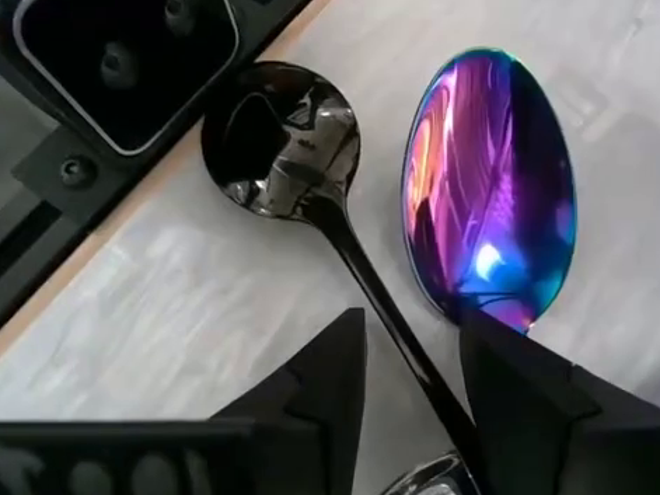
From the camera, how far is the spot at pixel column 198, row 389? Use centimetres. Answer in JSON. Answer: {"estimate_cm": 10.6}
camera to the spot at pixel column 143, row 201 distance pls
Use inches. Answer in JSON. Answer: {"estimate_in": 4.6}
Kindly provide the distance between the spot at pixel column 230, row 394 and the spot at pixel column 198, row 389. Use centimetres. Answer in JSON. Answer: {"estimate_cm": 0.7}
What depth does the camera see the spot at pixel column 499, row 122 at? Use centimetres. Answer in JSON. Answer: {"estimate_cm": 9.7}
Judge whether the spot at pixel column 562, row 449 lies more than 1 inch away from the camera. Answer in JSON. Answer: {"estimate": true}
